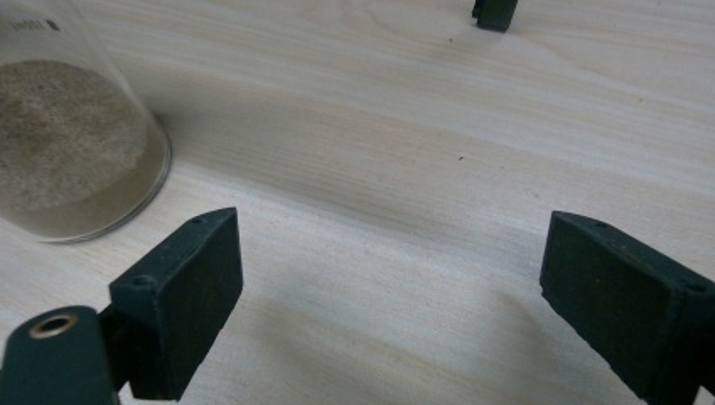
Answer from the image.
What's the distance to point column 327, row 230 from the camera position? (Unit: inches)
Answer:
5
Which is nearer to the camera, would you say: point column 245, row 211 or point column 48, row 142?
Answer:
point column 48, row 142
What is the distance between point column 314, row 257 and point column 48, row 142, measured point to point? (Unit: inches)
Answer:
3
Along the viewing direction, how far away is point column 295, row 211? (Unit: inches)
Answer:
5
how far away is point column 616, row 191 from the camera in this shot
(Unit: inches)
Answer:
5
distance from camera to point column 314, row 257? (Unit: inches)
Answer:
5
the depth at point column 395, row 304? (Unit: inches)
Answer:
4
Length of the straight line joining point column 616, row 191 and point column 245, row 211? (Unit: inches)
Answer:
5
